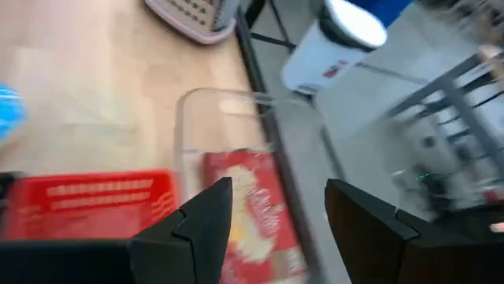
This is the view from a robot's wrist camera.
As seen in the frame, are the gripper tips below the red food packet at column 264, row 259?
no
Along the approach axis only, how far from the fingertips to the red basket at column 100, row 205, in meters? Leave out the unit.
0.109
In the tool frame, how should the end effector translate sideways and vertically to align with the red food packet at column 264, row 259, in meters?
right 0.003; down 0.167
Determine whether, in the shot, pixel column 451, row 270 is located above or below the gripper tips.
below
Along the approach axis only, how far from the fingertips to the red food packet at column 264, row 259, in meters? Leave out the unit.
0.127
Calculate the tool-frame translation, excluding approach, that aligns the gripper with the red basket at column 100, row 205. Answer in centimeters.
left 15.6; down 8.4
